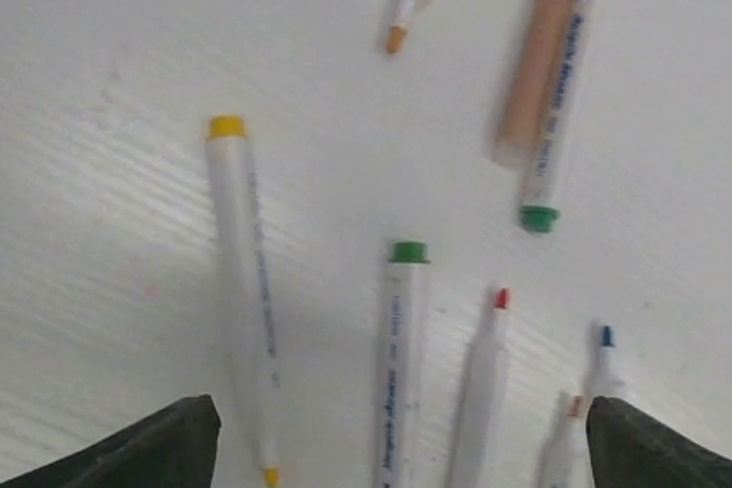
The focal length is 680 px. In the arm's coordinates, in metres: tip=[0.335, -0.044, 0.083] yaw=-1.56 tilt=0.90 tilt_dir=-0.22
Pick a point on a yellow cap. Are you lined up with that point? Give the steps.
Yellow cap: at (223, 126)
Where the gripper would land if lowered straight down: (347, 380)
Error right in the image: about -0.037 m
Error up in the image: about 0.077 m
Image right, in the arm's axes = (cos(yaw), sin(yaw)) = (cos(-1.56), sin(-1.56)) = (0.011, -1.000)
Image up, in the arm's axes = (-sin(yaw), cos(yaw)) = (1.000, 0.011)
Move = error right * image right + error up * image up = -0.037 * (0.011, -1.000) + 0.077 * (1.000, 0.011) = (0.077, 0.038) m
New position = tip + move = (0.335, -0.044) + (0.077, 0.038) = (0.412, -0.006) m
Length of the move = sqrt(0.077^2 + 0.038^2) = 0.086 m
Lined up (within 0.02 m)? 0.086 >= 0.02, so no
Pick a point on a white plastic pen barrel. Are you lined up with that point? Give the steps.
White plastic pen barrel: at (406, 272)
Where the gripper would land if lowered straight down: (347, 380)
Error right in the image: about 0.018 m
Error up in the image: about 0.035 m
Image right, in the arm's axes = (cos(yaw), sin(yaw)) = (cos(-1.56), sin(-1.56)) = (0.011, -1.000)
Image up, in the arm's axes = (-sin(yaw), cos(yaw)) = (1.000, 0.011)
Move = error right * image right + error up * image up = 0.018 * (0.011, -1.000) + 0.035 * (1.000, 0.011) = (0.035, -0.018) m
New position = tip + move = (0.335, -0.044) + (0.035, -0.018) = (0.370, -0.062) m
Length of the move = sqrt(0.035^2 + (-0.018)^2) = 0.039 m
Lined up (within 0.02 m)? 0.039 >= 0.02, so no
